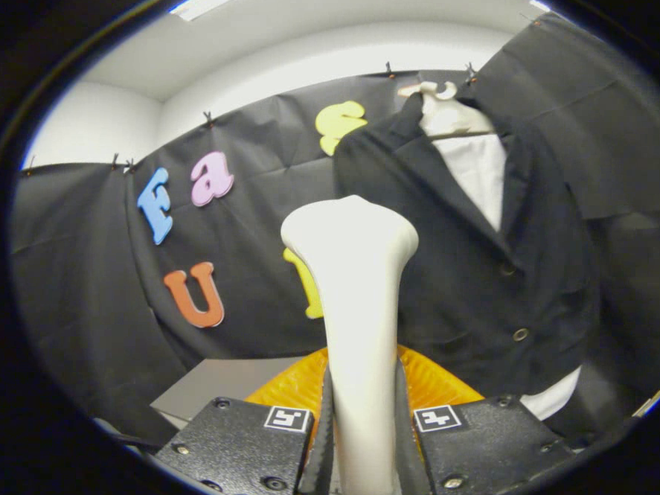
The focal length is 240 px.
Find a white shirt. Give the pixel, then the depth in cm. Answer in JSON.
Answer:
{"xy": [481, 169], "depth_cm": 27.4}

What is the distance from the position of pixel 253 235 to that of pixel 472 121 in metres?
0.712

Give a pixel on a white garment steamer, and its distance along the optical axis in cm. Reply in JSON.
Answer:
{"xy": [354, 314], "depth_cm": 11.5}

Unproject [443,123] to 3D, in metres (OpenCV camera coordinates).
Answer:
(0.169, -0.227, 0.298)

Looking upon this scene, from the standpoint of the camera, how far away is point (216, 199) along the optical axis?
789mm

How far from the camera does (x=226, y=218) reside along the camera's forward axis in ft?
2.584

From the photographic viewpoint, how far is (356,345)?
106 mm

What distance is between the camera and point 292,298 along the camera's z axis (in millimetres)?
798

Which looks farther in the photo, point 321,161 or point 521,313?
point 321,161

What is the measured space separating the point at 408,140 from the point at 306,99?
0.684 m

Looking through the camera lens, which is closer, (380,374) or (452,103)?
(380,374)

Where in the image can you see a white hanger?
[440, 102]

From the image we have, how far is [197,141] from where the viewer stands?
0.773 metres

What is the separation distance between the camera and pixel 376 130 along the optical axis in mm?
309

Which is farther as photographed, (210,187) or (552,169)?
(210,187)

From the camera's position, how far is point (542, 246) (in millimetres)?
244

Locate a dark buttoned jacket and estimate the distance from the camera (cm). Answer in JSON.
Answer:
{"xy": [481, 277], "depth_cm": 26.5}

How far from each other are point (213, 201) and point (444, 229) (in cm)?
78.8

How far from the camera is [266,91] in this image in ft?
2.443

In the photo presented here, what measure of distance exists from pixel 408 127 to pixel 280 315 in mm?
757

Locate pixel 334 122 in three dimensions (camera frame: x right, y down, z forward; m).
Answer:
(-0.003, -0.496, 0.727)
